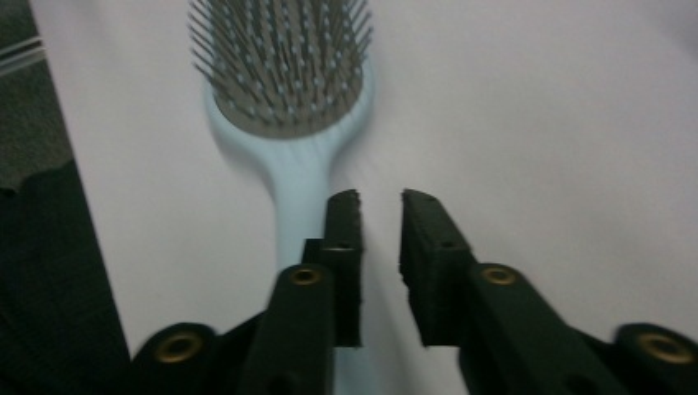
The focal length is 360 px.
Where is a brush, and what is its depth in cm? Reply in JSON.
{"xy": [280, 50], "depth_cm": 13.9}
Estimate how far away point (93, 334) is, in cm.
22.5
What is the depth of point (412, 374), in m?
0.123
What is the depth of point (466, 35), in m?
0.175
